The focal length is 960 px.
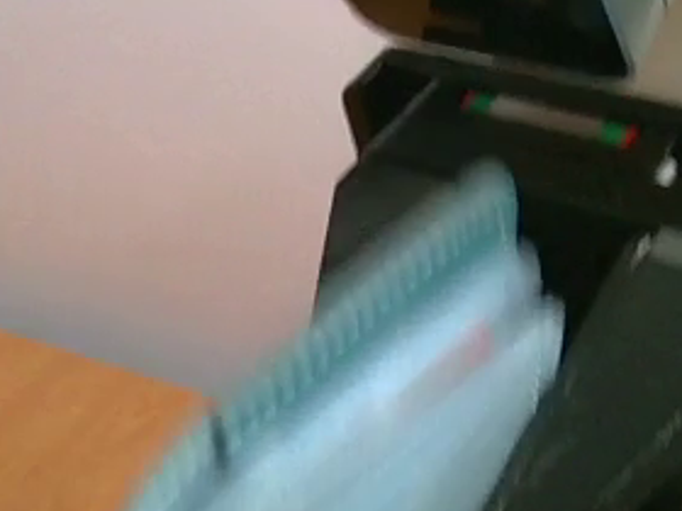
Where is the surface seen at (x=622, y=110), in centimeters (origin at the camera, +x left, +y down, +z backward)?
(-4.2, -2.2, -14.5)

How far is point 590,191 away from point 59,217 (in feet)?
2.470

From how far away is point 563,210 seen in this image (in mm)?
136

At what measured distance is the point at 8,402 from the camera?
2.408 feet

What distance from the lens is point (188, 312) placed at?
2.741 ft

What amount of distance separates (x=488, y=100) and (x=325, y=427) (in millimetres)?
73

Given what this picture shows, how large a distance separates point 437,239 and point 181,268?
725 millimetres

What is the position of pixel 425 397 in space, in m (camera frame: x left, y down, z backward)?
(-0.010, 0.017, -0.112)

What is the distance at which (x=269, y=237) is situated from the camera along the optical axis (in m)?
0.799

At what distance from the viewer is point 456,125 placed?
153mm

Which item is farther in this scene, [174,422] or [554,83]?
[174,422]

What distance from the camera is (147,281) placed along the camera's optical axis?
2.740ft

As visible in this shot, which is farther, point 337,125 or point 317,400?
point 337,125

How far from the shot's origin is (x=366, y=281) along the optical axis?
0.107 metres

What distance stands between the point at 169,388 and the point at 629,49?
28.71 inches

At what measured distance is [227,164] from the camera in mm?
789

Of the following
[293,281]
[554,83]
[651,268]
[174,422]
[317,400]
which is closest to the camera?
[317,400]

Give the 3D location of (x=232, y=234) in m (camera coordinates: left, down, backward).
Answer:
(0.091, -0.016, -0.806)

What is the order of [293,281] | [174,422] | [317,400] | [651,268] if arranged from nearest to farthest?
[317,400], [651,268], [174,422], [293,281]

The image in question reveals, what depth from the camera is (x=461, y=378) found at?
0.380ft

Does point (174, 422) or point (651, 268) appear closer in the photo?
point (651, 268)

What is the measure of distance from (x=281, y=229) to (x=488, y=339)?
68.1cm
